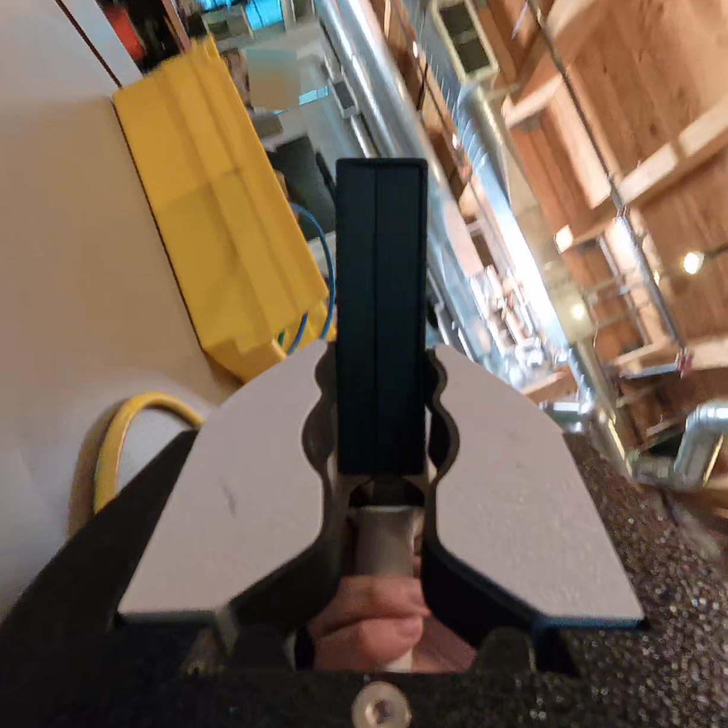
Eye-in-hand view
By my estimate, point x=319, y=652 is 7.0 in from the camera.
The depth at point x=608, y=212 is 137.8 in.
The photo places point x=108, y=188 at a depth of 12.5 in.
